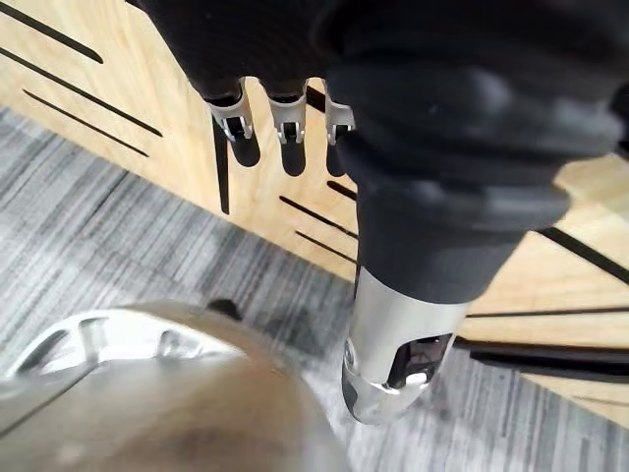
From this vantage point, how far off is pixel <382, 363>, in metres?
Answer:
0.104 metres from the camera.
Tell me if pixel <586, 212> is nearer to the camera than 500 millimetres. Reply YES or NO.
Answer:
YES
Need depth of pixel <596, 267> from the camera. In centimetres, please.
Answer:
It's 29.4 centimetres away.
